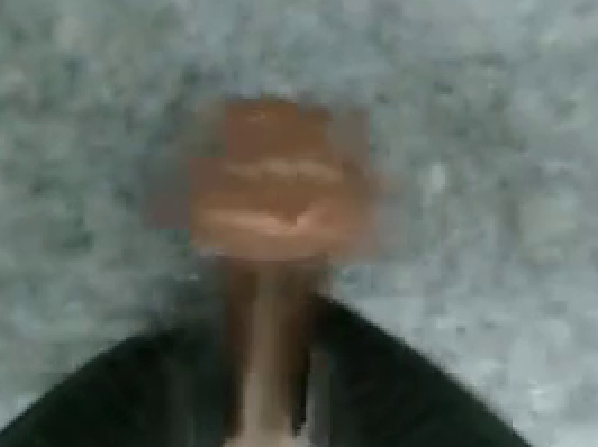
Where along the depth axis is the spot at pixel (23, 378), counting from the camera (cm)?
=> It's 15.4 centimeters away.
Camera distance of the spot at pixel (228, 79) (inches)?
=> Depth: 5.1 inches.
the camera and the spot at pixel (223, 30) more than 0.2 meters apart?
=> no
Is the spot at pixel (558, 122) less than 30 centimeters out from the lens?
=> yes
